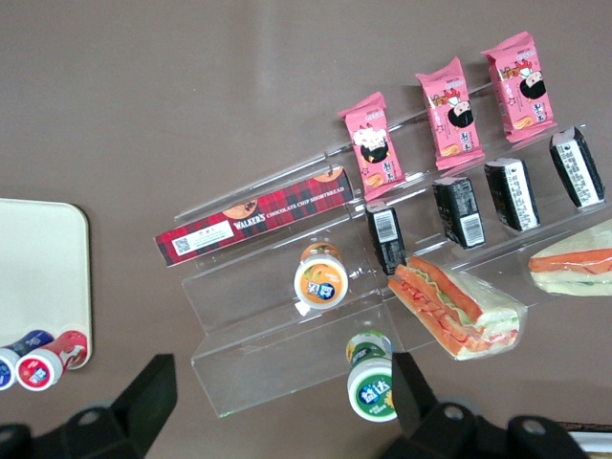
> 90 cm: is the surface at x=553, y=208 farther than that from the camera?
No.
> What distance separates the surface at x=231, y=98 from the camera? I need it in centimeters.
About 51.5 cm.
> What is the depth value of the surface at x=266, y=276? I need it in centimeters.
About 54.2 cm.
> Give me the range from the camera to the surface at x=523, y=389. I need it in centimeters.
About 56.9 cm.
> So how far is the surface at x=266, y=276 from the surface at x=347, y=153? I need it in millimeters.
About 213 mm.
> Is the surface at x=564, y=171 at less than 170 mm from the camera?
No.
